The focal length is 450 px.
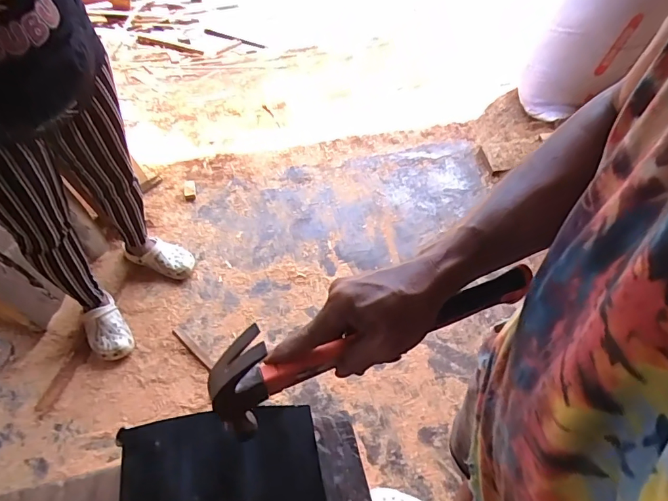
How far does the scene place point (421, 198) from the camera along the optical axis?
201.2 cm

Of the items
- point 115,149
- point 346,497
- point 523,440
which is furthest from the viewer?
point 115,149

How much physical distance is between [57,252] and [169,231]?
1.996 ft

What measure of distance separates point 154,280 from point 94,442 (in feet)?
2.01

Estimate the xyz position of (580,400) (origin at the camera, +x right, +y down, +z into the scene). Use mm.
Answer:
(144, 87, 262)

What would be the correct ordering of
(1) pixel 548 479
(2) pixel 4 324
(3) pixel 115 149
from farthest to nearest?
(2) pixel 4 324
(3) pixel 115 149
(1) pixel 548 479

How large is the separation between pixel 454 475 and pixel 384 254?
32.63 inches

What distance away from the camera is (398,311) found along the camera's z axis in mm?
373

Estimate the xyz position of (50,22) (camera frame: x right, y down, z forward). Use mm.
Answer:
(-488, -392, 773)

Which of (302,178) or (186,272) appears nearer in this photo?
(186,272)

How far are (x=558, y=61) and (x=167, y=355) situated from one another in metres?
2.19

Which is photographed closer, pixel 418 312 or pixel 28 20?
pixel 418 312

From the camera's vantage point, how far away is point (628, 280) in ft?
0.77

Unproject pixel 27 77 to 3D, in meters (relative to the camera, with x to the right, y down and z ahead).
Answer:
(-0.531, -0.301, 0.779)

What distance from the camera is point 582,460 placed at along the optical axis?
0.28 m

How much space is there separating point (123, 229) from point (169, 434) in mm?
1249

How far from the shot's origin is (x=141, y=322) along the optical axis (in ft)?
5.24

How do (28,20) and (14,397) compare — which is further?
(14,397)

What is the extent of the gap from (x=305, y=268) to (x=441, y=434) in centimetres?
76.1

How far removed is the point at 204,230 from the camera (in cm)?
184.7

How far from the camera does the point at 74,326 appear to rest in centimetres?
156.1

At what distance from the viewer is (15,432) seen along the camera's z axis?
1.35 m

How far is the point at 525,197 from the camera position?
396 millimetres
